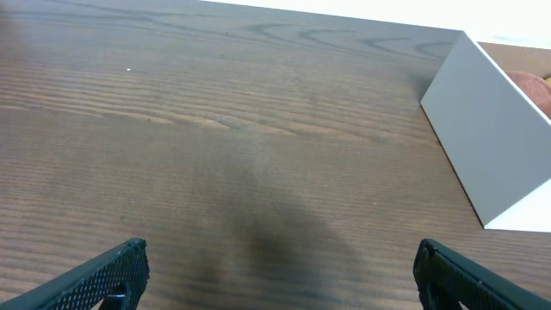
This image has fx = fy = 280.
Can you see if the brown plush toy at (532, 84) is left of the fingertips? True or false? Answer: false
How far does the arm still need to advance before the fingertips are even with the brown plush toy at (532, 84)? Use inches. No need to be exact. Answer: 7 in.
